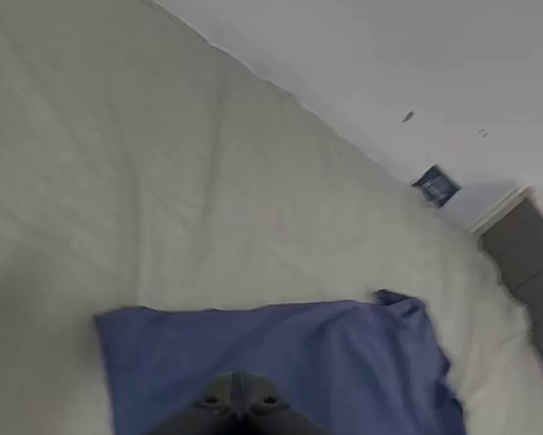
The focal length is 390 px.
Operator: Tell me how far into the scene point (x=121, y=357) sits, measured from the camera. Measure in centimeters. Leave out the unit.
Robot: 28.4
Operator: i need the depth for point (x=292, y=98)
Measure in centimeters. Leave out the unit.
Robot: 105.9
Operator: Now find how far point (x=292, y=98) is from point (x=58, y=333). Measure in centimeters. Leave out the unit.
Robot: 92.9
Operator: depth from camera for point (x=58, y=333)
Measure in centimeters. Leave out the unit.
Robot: 26.5
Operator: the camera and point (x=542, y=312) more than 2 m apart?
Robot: No.
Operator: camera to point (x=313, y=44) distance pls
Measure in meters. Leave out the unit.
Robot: 1.100
